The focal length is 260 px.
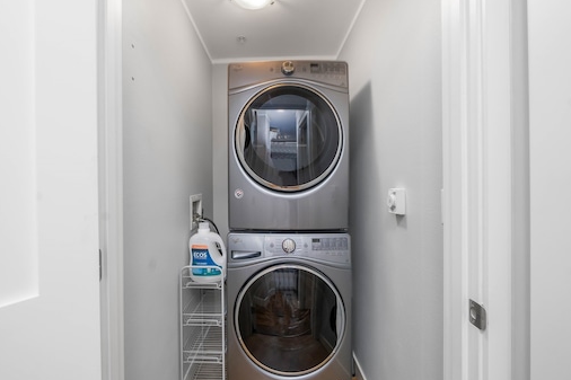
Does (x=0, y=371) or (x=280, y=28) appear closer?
(x=0, y=371)

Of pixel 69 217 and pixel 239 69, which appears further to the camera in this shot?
pixel 239 69

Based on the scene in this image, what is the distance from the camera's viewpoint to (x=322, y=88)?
145 centimetres

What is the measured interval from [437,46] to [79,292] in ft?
4.07

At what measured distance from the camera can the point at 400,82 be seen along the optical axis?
116cm

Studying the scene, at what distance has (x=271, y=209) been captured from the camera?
1.45m

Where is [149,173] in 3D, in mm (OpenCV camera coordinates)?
(-589, -74, 1063)

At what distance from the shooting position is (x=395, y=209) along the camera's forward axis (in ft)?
3.85

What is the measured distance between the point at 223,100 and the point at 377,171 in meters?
1.58

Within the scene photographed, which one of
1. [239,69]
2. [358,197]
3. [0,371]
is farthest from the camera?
[358,197]

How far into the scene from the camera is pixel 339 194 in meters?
1.48

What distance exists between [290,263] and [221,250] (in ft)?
1.40

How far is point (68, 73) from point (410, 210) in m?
1.17

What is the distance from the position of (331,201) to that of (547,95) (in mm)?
1003

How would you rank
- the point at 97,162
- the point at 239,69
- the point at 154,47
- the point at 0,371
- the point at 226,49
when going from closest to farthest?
the point at 0,371 → the point at 97,162 → the point at 154,47 → the point at 239,69 → the point at 226,49

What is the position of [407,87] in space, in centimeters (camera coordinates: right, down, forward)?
(49, -42, 109)

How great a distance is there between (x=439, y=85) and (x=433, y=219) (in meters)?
0.45

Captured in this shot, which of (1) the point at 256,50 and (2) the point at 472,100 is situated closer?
(2) the point at 472,100

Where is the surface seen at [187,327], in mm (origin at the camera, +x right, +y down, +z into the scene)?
(-585, 811, 1514)

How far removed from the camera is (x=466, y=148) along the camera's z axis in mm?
686

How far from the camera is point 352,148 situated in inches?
71.0

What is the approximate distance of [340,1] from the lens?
1571 millimetres

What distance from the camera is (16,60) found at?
434 mm
